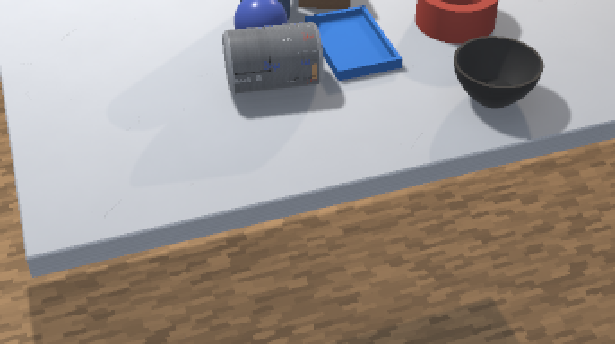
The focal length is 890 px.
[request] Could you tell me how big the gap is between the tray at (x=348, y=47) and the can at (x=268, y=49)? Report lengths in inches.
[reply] 0.7
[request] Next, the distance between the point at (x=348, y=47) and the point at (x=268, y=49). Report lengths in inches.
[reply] 5.8
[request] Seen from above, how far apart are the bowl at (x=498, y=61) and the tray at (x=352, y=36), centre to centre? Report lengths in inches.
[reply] 7.7
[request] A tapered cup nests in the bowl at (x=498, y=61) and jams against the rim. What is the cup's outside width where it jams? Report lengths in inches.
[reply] 3.8
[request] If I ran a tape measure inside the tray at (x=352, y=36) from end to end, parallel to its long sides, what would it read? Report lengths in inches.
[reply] 4.7
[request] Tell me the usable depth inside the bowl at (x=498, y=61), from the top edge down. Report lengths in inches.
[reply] 1.7
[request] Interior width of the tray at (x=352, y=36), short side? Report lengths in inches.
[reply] 2.9
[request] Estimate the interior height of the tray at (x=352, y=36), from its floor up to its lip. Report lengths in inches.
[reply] 0.4
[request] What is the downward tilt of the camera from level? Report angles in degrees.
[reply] 42
